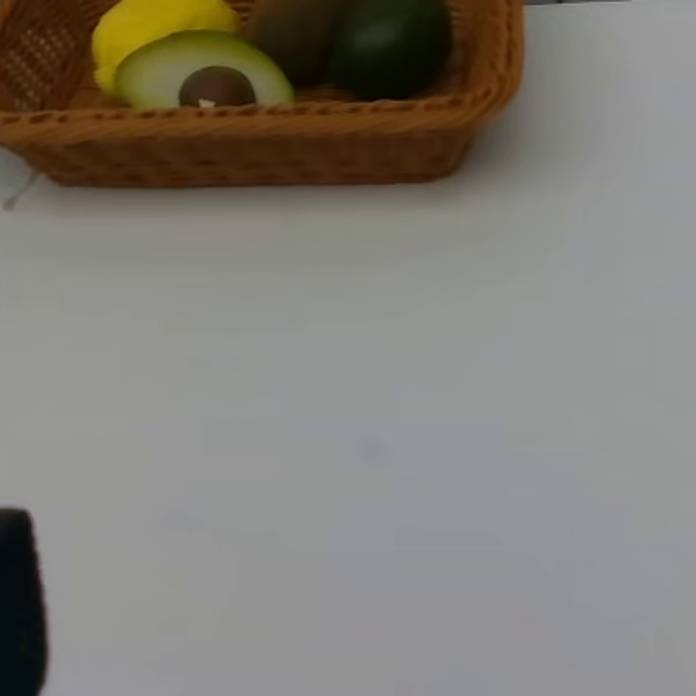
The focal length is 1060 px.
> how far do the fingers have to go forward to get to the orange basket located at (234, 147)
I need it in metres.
0.413 meters
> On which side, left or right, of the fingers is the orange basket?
left
